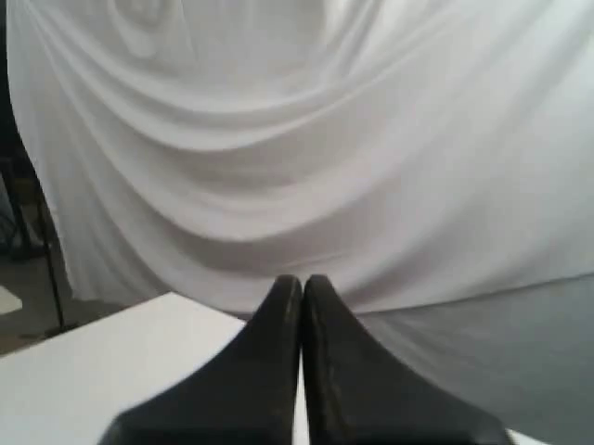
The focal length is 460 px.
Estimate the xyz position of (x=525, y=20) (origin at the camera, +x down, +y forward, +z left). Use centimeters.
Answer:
(-30.7, 77.6, -38.5)

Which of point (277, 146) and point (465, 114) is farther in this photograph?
point (277, 146)

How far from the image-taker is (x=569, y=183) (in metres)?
0.805

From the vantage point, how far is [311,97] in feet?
3.157

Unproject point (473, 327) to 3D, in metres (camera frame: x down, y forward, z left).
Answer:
(0.260, 0.963, -0.370)

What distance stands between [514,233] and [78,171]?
1.241m

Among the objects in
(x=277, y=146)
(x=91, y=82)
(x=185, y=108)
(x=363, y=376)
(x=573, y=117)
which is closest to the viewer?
(x=363, y=376)

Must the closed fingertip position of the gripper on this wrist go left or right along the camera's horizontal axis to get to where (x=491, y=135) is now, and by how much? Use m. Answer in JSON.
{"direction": "right", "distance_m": 0.357}

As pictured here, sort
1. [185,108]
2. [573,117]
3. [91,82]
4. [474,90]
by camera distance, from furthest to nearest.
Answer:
[91,82] → [185,108] → [474,90] → [573,117]

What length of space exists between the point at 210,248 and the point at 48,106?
2.379 feet

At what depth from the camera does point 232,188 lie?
1.140m

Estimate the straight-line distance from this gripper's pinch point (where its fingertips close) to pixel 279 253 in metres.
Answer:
1.003

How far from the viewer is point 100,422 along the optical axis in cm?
65.2

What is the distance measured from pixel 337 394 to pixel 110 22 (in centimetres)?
132.1

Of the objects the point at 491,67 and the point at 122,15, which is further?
the point at 122,15

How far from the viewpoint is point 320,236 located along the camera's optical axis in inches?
41.40

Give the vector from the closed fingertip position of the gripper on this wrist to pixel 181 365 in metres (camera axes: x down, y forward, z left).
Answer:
(0.247, 0.673, 0.200)

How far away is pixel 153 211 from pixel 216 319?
0.465 meters

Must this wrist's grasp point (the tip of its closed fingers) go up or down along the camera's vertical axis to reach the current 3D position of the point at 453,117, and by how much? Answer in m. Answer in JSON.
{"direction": "up", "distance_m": 0.197}

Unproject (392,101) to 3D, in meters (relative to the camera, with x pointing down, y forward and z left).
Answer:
(-0.201, 0.903, -0.188)

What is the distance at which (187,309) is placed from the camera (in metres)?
1.011

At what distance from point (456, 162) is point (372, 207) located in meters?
0.192

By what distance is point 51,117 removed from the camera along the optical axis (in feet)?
4.754

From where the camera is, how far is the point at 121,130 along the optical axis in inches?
49.15

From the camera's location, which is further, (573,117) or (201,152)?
(201,152)

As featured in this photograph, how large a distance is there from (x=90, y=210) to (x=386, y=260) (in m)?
1.005

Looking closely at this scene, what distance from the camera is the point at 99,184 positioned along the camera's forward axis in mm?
1361
